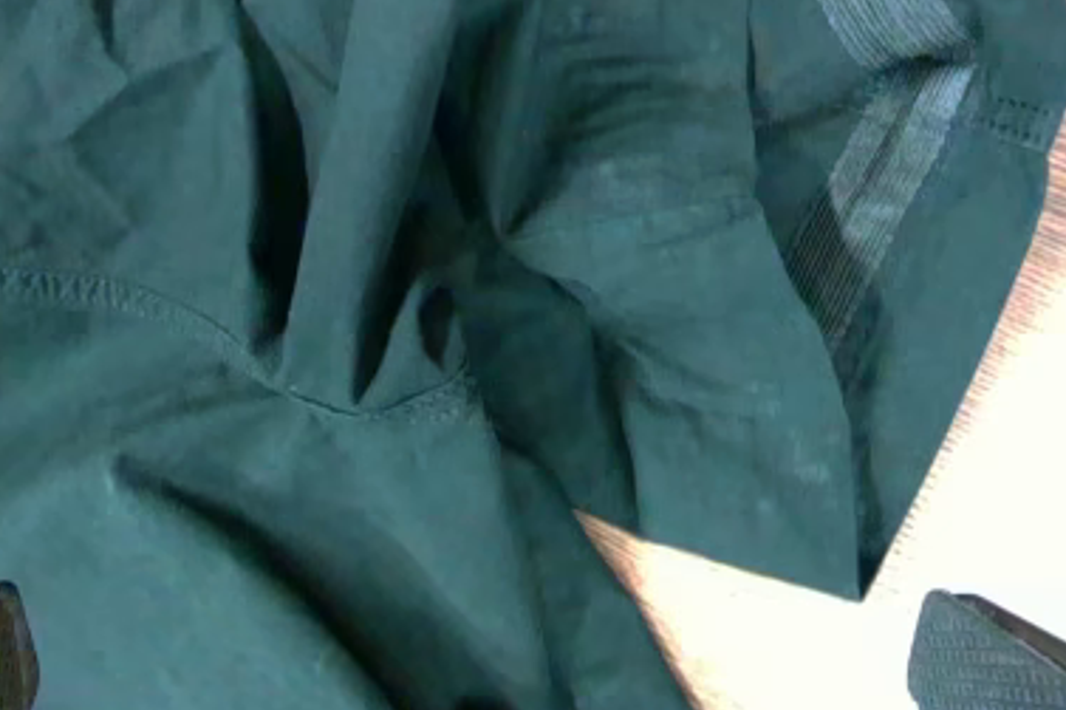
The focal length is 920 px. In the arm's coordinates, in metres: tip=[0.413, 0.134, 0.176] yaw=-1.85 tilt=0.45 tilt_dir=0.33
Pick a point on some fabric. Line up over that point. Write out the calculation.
Fabric: pixel (346, 210)
Where the gripper would land: (653, 383)
Offset right in the picture: about -0.064 m
Offset up in the picture: about 0.047 m
Picture right, in the arm's axes = (cos(yaw), sin(yaw)) = (cos(-1.85), sin(-1.85)) = (-0.276, -0.961)
Picture up, in the arm's axes = (-sin(yaw), cos(yaw)) = (0.961, -0.276)
Move = offset right * picture right + offset up * picture up = -0.064 * (-0.276, -0.961) + 0.047 * (0.961, -0.276) = (0.063, 0.049) m
New position = tip + move = (0.413, 0.134) + (0.063, 0.049) = (0.476, 0.183) m
Distance to move = sqrt(0.063^2 + 0.049^2) = 0.080 m
Lined up before the move (within 0.02 m)? 0.080 >= 0.02, so no
